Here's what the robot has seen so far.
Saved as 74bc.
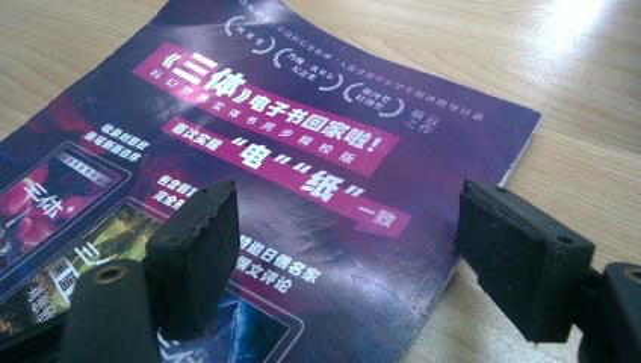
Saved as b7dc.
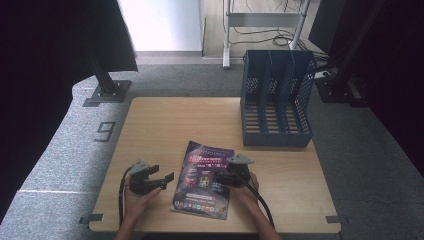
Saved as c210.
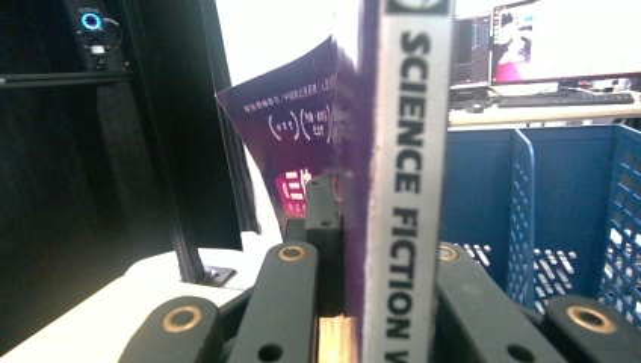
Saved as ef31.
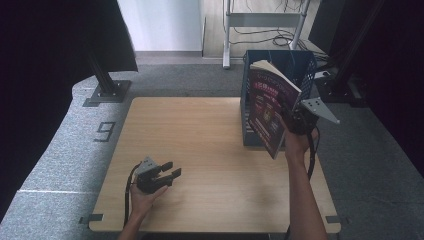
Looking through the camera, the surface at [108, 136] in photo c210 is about 139.2 centimeters away.
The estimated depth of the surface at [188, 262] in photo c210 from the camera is 163.1 centimeters.
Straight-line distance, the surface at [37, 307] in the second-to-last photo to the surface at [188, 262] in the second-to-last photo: 59.1 centimeters.
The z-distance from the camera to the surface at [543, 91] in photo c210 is 154.5 centimeters.
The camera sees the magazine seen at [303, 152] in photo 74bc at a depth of 13.4 centimeters.
